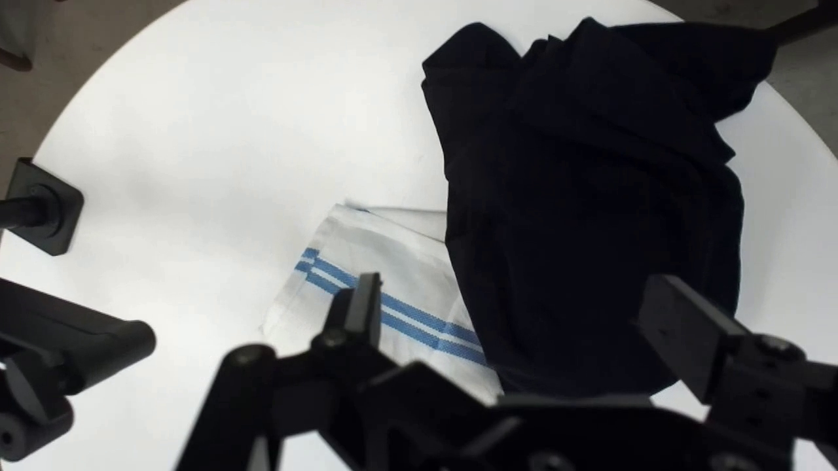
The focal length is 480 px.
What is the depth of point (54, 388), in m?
0.24
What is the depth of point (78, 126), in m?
0.49
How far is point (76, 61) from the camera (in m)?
1.34
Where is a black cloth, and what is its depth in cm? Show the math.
Position in the image: (594, 191)
Edge pixels: (447, 202), (742, 215)
Size in the image = sqrt((742 - 447)^2 + (215 - 202)^2) = 295 px
Actual size: about 20.1 cm
Distance = focal length * actual size / size in the image = 480 * 20.1 / 295 = 32.7 cm
